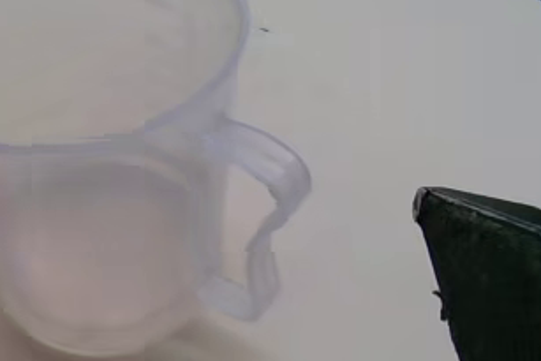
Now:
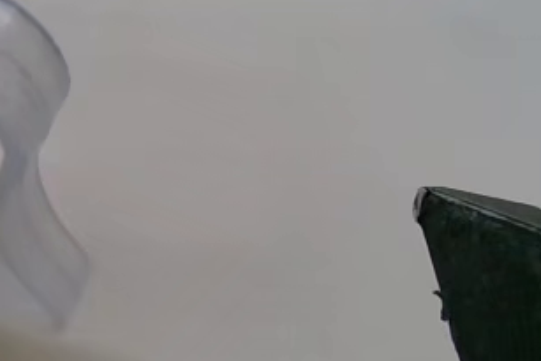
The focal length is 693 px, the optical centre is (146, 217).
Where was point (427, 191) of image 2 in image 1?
on the gripper
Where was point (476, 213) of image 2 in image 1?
on the gripper
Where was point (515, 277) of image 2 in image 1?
on the gripper
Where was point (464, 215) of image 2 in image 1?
on the gripper
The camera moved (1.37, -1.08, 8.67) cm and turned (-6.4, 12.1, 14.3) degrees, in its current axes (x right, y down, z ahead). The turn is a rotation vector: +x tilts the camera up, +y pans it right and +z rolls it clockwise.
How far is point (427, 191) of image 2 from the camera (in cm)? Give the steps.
Match in image 1: it moves with the camera, so can't triangulate
Estimated depth ≈ 10.1 cm
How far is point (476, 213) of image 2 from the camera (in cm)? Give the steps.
Match in image 1: it moves with the camera, so can't triangulate
Estimated depth ≈ 8.4 cm
